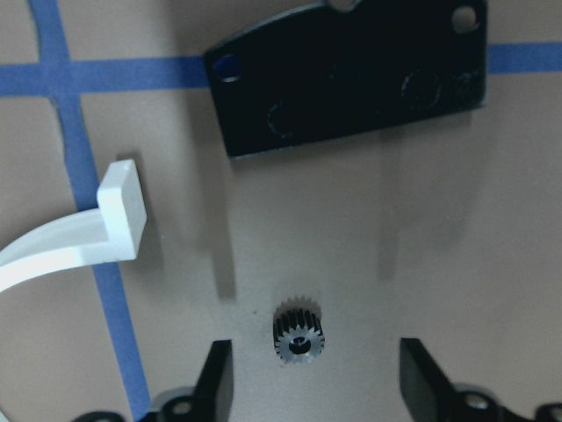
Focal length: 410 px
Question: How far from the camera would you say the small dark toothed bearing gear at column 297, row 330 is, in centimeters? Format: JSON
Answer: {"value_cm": 17}

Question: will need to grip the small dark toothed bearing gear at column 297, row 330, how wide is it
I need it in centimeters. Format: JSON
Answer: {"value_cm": 2}

